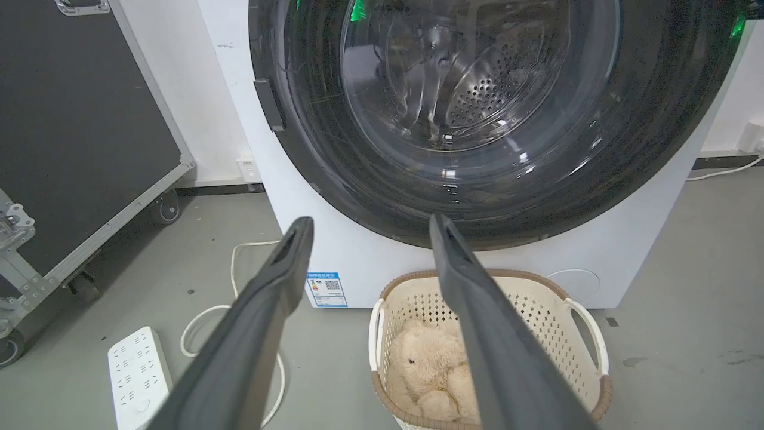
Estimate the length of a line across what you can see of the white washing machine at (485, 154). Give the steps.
True size ≈ 58.0 cm
Edges: (255, 154), (696, 154)
Size in the image = 696 - 255 = 441 px
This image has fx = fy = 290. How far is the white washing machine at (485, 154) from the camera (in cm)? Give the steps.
Depth = focal length × true size / size in the image = 290 × 58.0 / 441 = 38.1 cm
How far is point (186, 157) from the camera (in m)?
1.070
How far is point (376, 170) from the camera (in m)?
0.395
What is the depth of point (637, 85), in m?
0.288
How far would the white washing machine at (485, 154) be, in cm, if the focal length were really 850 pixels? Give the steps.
Depth = focal length × true size / size in the image = 850 × 58.0 / 441 = 111.8 cm
